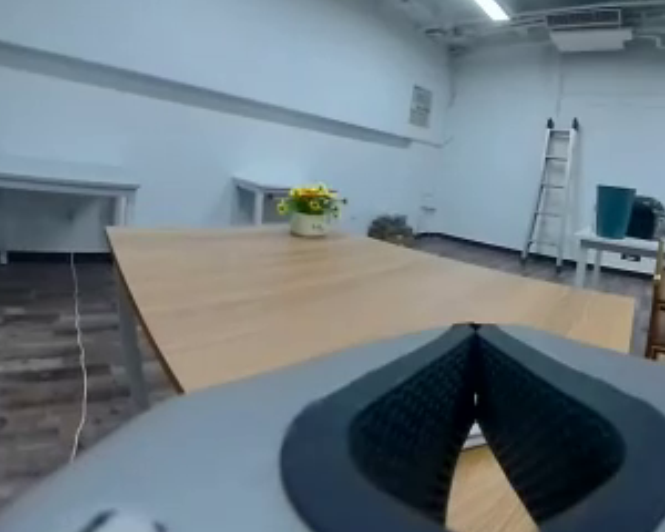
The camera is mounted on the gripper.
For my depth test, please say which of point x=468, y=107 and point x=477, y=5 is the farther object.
point x=468, y=107
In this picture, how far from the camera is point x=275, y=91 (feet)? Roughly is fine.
10 feet
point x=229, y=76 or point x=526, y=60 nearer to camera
point x=229, y=76
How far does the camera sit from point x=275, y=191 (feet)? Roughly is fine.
10 feet
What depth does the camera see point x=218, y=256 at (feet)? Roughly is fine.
3 feet
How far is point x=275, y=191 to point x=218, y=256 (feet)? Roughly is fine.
7 feet
